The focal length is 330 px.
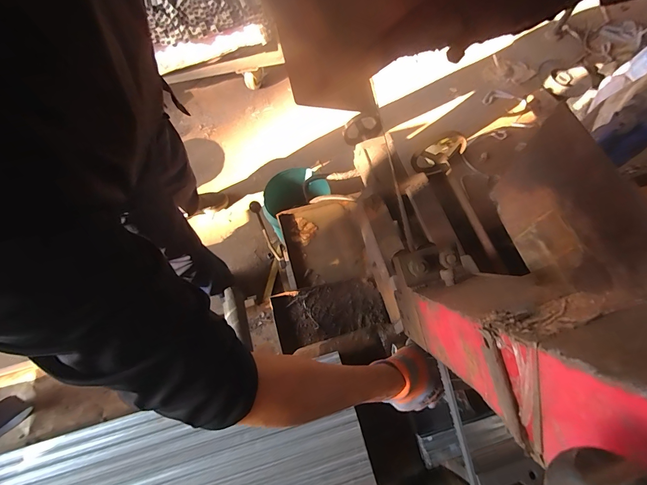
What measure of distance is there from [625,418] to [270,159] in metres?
1.77

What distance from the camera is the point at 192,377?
28.1 cm

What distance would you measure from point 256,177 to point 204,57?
1.930 feet

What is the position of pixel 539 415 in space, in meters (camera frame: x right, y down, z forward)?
(0.103, 0.083, 0.158)

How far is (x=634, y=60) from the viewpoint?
67.44 inches

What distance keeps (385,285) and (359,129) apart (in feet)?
1.50

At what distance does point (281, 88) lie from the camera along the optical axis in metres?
1.89

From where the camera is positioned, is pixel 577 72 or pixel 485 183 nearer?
pixel 485 183

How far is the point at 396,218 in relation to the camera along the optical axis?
835mm

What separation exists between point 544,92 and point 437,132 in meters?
0.60

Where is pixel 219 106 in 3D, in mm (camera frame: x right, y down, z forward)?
(-584, -766, 1860)

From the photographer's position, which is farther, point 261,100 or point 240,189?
point 261,100

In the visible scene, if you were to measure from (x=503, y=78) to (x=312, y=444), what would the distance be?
2.16 metres

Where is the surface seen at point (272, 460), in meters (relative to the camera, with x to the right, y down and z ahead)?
(-0.088, 0.377, 0.572)

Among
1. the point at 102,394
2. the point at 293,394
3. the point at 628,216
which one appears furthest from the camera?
the point at 102,394

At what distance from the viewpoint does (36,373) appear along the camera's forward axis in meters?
0.82

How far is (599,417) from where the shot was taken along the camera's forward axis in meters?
0.12

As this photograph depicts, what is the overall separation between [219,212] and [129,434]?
1102 millimetres

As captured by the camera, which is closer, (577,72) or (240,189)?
(240,189)

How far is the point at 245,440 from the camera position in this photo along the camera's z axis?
0.58m

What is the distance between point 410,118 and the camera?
1.83 m

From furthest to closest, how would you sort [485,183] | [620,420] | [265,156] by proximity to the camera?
[265,156], [485,183], [620,420]

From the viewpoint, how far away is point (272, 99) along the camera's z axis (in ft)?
6.20
